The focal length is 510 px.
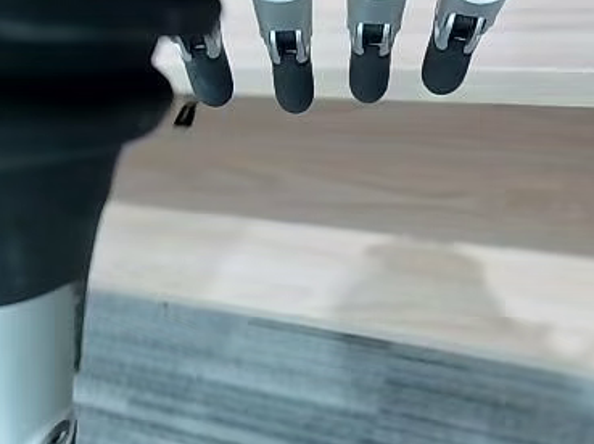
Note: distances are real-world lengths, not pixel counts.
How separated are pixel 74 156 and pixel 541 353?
53.2cm

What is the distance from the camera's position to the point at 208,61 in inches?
5.59

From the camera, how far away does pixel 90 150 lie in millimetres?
62

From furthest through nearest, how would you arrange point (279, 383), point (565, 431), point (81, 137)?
point (279, 383) > point (565, 431) > point (81, 137)

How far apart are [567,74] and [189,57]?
130 mm

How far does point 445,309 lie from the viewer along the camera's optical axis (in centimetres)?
53.6

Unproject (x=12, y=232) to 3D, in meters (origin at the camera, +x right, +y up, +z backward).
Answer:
(-0.035, -0.001, -0.061)

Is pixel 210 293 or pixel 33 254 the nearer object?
pixel 33 254

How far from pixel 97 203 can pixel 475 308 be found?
510 mm

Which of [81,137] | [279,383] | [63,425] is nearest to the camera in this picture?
[81,137]

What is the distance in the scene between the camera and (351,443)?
0.577 meters

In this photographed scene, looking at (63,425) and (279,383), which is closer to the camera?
(63,425)

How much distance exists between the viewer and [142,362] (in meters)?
0.661

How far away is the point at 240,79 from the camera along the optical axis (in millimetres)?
218

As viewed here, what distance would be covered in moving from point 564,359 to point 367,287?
19.6 cm

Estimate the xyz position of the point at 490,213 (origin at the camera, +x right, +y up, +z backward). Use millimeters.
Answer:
(208, 10, -562)

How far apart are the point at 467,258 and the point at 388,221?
0.093m

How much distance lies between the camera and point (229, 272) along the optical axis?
23.86 inches

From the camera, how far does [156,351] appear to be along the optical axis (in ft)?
2.177

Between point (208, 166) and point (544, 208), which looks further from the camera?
point (208, 166)

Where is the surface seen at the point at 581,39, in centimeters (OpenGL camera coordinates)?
(9.9, 6.4, -18.1)

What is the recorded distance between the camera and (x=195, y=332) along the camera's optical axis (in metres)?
0.663

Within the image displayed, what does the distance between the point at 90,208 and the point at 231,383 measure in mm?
593
